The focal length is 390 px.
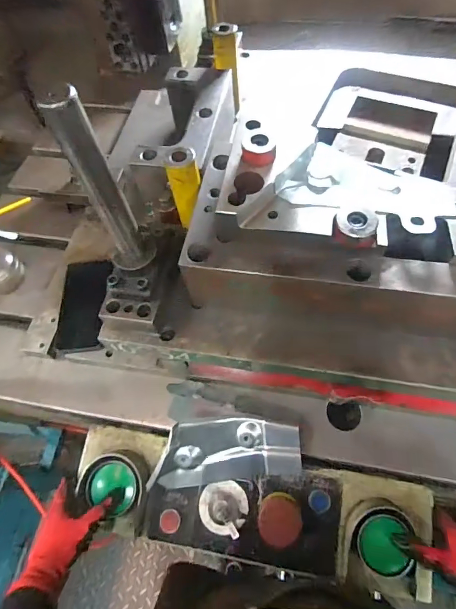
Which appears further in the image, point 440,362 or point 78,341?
point 78,341

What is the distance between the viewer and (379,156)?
690 mm

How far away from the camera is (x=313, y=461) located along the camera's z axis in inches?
22.27

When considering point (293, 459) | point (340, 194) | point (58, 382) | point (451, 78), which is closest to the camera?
point (340, 194)

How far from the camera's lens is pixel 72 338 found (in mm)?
646

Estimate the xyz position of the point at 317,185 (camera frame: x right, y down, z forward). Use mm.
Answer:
(104, -140, 438)

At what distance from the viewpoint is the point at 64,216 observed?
793 millimetres

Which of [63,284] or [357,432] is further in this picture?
[63,284]

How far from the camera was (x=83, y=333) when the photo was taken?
649 mm

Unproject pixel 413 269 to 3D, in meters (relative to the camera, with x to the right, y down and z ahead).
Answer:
(0.201, -0.039, 0.408)

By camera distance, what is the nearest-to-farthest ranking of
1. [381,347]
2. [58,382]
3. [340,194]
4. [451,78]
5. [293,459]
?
[340,194], [381,347], [293,459], [58,382], [451,78]

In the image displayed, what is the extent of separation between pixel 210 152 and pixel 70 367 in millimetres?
400

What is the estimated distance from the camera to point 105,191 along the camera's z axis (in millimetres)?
375

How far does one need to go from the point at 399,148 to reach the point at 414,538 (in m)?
0.630

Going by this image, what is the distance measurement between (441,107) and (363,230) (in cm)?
52.9

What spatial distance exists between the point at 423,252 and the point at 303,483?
0.352m

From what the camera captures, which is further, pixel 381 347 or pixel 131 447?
pixel 131 447

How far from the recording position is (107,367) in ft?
2.064

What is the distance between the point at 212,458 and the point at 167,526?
108 mm

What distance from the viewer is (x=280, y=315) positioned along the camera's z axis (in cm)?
49.6

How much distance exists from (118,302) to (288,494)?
0.353m

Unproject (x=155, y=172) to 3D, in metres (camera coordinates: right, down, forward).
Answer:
(-0.104, -0.192, 0.550)

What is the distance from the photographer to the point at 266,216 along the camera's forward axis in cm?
42.0
